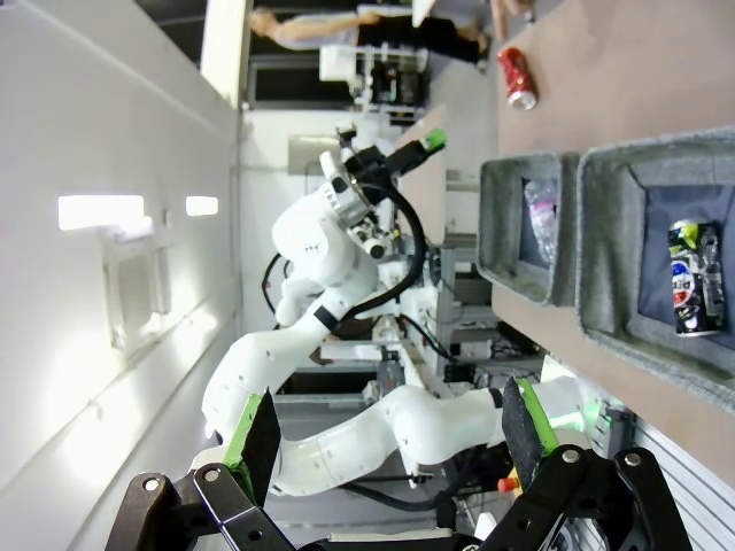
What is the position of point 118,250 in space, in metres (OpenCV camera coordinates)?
(-1.675, -0.245, 2.528)

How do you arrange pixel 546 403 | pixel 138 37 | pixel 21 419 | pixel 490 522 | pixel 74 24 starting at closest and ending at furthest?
pixel 546 403 → pixel 490 522 → pixel 21 419 → pixel 74 24 → pixel 138 37

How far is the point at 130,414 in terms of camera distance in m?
2.572

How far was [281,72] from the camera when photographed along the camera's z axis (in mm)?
5924

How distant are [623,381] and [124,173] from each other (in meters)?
3.046

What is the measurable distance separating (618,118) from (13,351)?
2.260m

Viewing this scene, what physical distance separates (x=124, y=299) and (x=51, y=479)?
4.564ft

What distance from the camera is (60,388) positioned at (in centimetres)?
180.5

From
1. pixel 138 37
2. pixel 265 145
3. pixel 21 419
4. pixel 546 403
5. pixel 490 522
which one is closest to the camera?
pixel 546 403

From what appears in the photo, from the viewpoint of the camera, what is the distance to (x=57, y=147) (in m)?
1.743

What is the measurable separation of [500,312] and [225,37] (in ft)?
20.925

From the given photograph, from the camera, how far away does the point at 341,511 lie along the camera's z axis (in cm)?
341.0

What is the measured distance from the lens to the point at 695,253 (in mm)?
313

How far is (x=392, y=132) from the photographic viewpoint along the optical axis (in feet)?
19.373

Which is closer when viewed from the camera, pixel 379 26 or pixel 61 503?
pixel 61 503

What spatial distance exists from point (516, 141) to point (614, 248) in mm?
401

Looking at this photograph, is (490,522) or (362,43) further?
(362,43)

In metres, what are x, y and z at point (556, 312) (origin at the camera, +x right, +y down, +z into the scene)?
(0.320, 0.044, 0.656)

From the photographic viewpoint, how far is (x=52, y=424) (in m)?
1.679

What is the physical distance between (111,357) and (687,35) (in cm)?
301.4

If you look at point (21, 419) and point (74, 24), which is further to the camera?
point (74, 24)

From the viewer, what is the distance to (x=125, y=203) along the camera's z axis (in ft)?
8.535

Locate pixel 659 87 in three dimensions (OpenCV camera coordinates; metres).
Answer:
(0.349, -0.235, 0.369)
